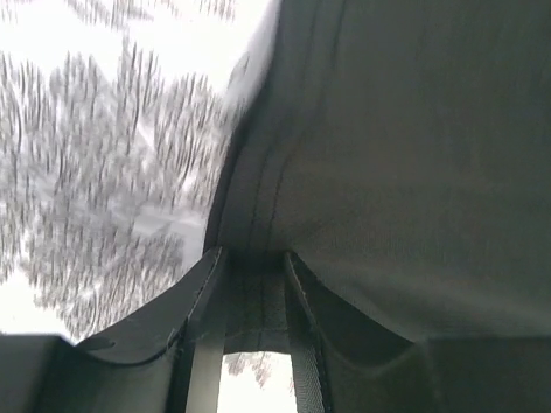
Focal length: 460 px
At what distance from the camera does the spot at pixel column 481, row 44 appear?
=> 127 mm
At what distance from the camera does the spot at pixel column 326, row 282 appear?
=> 159 mm
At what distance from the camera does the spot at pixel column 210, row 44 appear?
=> 120 mm
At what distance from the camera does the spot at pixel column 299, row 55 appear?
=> 123 mm
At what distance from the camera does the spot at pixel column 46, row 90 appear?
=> 121 mm
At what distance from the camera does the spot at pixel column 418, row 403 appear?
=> 32 mm
